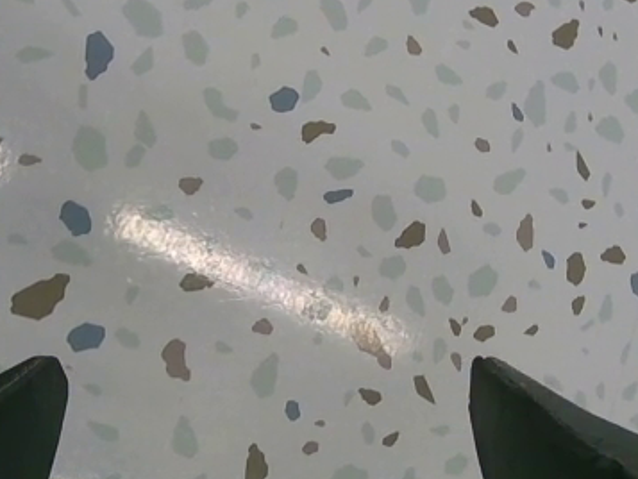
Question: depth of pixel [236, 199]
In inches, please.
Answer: Roughly 12.9 in.

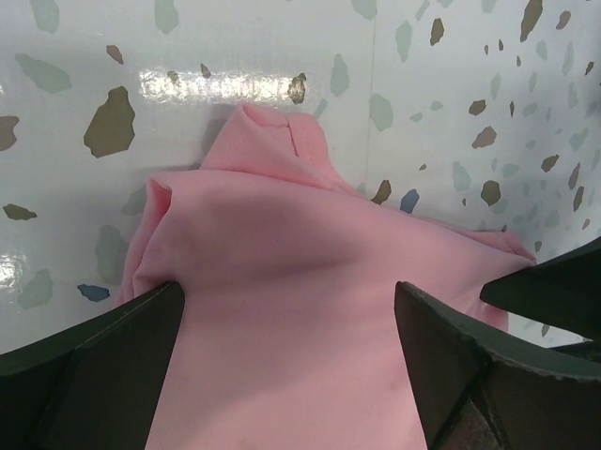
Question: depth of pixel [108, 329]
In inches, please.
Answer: Roughly 3.7 in.

